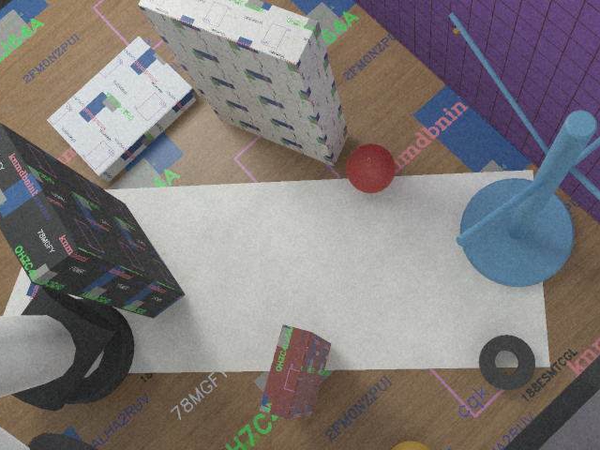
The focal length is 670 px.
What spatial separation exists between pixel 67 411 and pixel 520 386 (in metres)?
0.62

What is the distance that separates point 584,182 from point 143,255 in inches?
22.10

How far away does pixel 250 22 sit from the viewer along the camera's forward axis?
699 mm

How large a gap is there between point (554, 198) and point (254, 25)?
475 millimetres

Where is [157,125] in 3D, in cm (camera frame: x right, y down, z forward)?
(-21.3, -15.0, 101.8)

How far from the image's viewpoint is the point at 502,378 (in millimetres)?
847

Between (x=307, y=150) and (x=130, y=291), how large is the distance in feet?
1.04

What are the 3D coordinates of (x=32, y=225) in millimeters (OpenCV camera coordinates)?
(-267, 0, 684)

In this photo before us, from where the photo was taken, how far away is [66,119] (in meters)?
1.03

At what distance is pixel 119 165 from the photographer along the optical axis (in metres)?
1.02

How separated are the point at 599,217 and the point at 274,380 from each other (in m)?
0.83

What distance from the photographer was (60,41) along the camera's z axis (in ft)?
3.65

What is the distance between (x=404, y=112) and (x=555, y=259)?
303 mm

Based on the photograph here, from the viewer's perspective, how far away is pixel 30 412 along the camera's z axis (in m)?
0.96

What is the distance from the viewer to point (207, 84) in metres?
0.89

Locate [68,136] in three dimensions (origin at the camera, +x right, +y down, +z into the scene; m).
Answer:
(-0.348, -0.134, 1.027)

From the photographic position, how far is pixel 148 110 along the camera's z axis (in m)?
1.02

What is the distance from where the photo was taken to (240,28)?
0.70m
